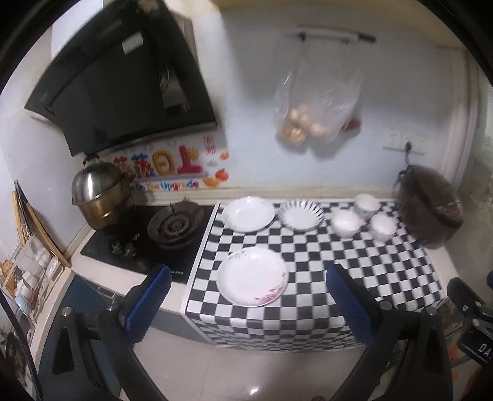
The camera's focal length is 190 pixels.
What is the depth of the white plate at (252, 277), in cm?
53.0
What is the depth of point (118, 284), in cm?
52.2
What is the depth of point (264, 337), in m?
0.436
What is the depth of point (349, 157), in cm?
65.3
